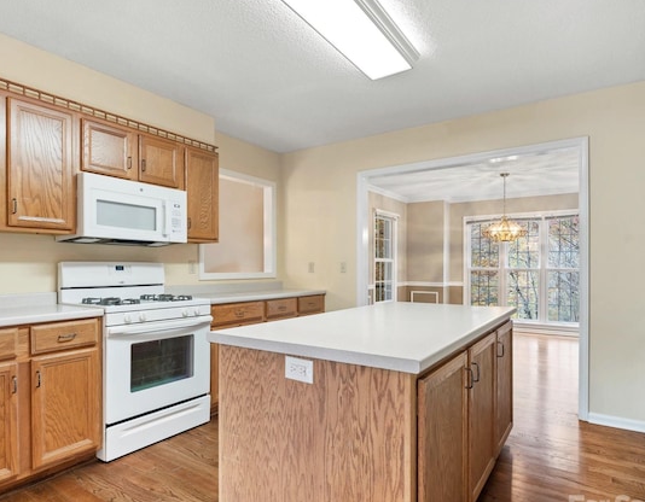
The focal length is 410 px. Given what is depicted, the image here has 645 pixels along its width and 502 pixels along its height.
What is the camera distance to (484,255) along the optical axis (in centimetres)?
753

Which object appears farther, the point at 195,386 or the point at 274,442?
the point at 195,386

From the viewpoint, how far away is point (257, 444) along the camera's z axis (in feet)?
4.91

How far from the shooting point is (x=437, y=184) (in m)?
6.29

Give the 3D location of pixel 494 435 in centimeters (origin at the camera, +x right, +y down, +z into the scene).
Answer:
(88, 95, 214)

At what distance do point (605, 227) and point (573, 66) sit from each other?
115 centimetres

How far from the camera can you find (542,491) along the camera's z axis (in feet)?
6.81

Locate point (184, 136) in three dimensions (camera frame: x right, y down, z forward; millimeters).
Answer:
(-1111, -910, 3303)

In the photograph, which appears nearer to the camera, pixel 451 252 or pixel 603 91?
pixel 603 91

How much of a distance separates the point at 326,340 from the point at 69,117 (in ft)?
7.17

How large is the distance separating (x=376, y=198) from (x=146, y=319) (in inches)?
179

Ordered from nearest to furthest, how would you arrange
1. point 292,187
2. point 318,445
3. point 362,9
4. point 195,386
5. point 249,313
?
1. point 318,445
2. point 362,9
3. point 195,386
4. point 249,313
5. point 292,187

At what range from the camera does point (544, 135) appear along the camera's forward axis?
332cm

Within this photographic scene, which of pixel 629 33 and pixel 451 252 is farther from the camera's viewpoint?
pixel 451 252

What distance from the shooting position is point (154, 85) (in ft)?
9.73

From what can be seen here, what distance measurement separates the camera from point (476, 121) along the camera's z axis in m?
3.61

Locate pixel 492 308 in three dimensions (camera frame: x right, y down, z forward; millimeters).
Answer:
(1012, 347, 2506)

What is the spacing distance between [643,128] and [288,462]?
3.23 meters

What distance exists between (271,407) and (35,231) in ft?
5.99

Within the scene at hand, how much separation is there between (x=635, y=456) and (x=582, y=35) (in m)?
2.46

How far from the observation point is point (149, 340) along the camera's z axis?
2.57 m

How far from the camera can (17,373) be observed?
1.95 meters

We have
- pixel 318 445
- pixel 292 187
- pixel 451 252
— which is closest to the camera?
pixel 318 445
